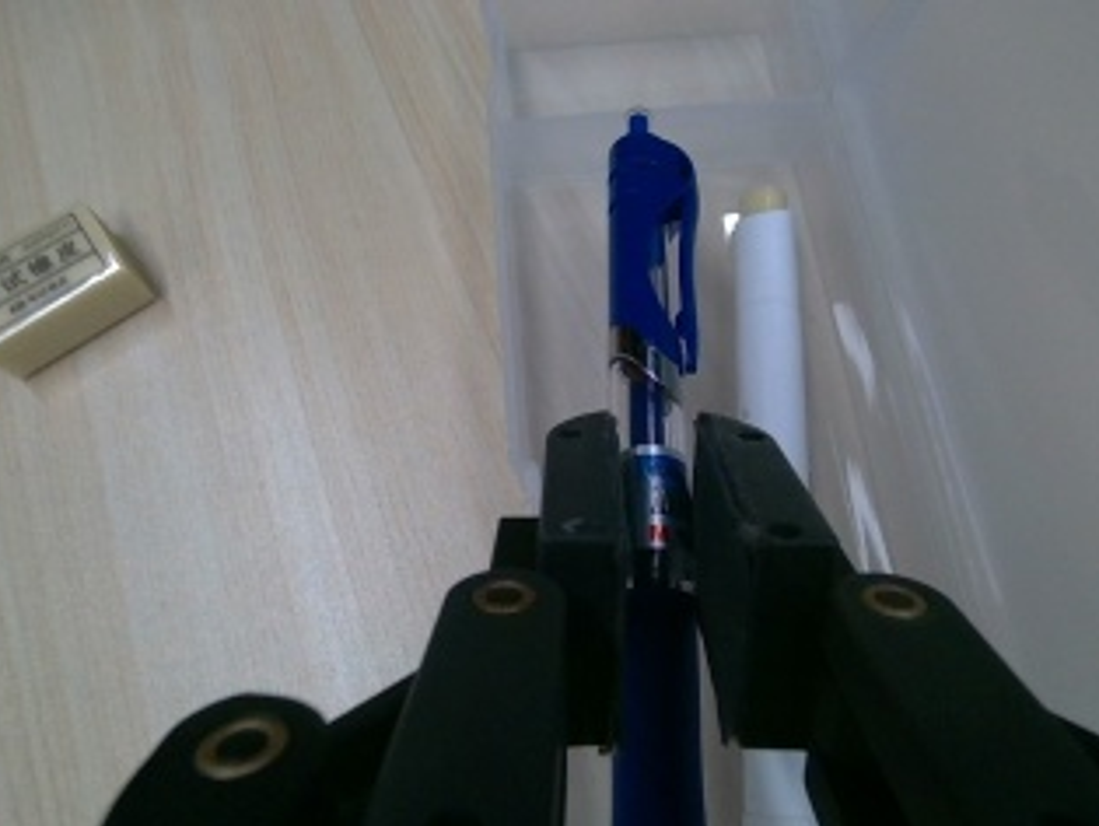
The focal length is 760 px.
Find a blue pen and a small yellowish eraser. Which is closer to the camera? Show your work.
Blue pen: at (649, 264), depth ~ 10.9 cm
Small yellowish eraser: at (50, 288), depth ~ 15.1 cm
Depths: 10.9 < 15.1
Answer: blue pen
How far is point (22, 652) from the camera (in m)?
0.138
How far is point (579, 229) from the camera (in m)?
0.171
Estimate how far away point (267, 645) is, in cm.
13.9
